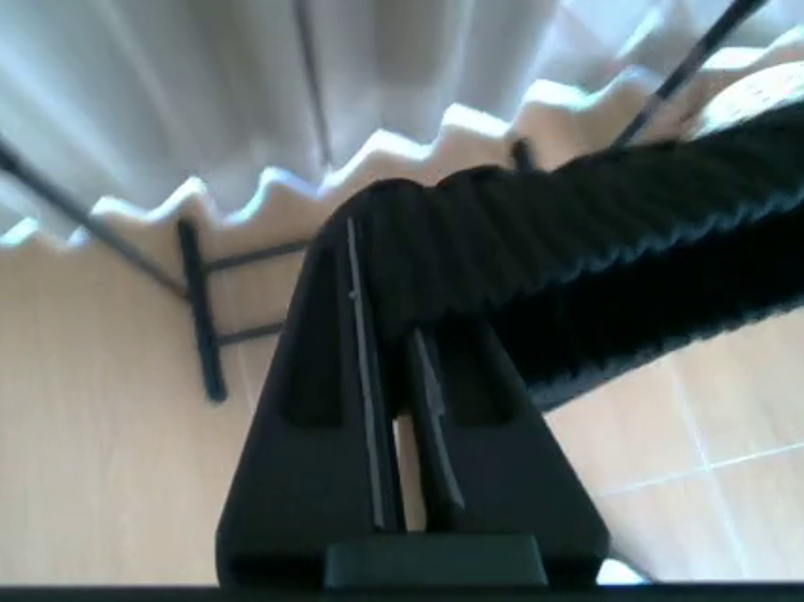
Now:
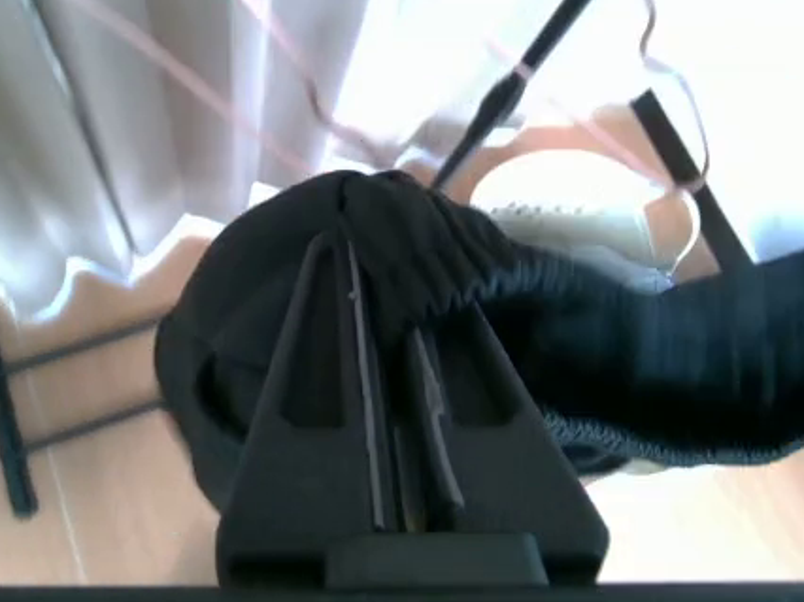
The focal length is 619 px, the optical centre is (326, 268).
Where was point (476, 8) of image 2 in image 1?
out of view
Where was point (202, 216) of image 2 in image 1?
[395, 132]
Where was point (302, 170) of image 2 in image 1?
[505, 92]
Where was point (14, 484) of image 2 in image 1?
[207, 371]
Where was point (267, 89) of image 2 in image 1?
out of view
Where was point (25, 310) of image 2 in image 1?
[223, 210]
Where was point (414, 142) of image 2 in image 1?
[632, 60]
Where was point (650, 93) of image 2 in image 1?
out of view
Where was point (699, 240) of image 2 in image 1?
out of view
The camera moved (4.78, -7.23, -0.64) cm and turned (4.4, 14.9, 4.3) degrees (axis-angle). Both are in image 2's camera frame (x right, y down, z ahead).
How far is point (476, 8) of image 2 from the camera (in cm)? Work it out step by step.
Match in image 1: out of view, so can't triangulate
Estimated depth ≈ 95.3 cm
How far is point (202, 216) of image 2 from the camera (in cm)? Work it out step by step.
Match in image 1: (395, 132)
Lens distortion: small
Corrected for the turn = (395, 132) rotated by (-4.4, -14.9, -4.3) degrees = (225, 182)
Shift in y = 182 - 216 = -34 px
Pixels from centre = 182 - 268 = -86 px
Depth = (focal length × move down - pixels from centre × move ahead) / shift = (619 × (-7.23) - (-86) × (-0.64)) / (-34) = (-4475.37 - 55.04) / (-34) = -4530.41 / (-34) = 133.2 cm
